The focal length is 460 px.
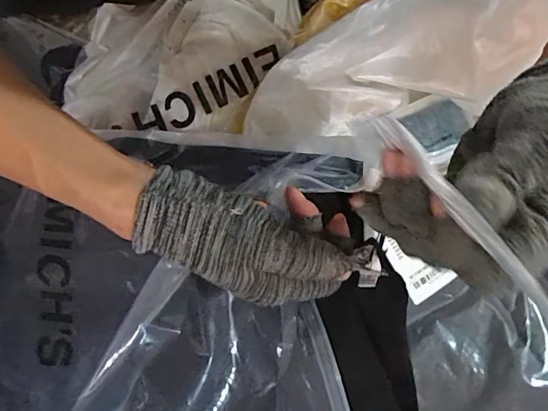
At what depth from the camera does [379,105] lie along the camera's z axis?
15.44 inches

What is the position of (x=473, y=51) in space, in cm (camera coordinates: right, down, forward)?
(15.0, -11.5, 33.6)

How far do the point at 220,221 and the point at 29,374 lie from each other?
0.260 m

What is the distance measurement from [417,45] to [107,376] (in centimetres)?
34.2

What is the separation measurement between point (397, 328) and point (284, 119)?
7.61 inches

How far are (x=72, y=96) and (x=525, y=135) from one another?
1.300 ft

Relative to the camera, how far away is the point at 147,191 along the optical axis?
0.239 meters

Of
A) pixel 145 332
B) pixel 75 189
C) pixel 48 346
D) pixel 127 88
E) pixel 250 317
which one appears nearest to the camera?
pixel 75 189

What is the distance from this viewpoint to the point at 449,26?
32.7cm

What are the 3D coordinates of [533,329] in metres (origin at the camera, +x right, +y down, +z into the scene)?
(0.230, 0.109, 0.395)

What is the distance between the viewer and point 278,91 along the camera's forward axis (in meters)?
0.372

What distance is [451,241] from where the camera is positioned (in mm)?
188

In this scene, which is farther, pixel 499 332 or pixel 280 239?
pixel 499 332

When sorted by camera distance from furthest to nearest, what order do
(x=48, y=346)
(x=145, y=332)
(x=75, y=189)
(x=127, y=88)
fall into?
(x=127, y=88)
(x=48, y=346)
(x=145, y=332)
(x=75, y=189)

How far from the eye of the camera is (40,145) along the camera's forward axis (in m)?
0.247

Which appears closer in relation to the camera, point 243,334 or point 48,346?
point 243,334

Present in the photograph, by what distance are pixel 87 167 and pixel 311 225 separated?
0.133 meters

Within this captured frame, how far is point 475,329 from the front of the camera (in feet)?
1.318

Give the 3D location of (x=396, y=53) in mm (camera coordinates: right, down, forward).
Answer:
(98, -119, 358)

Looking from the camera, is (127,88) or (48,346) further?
(127,88)

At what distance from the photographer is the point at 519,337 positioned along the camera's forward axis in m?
0.394

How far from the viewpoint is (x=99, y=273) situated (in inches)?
14.34

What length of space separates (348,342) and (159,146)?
0.699 feet
